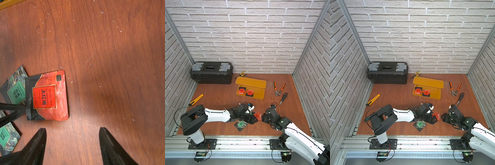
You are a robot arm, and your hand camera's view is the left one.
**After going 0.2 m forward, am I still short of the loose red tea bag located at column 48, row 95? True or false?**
False.

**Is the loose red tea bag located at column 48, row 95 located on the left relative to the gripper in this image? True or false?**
True.

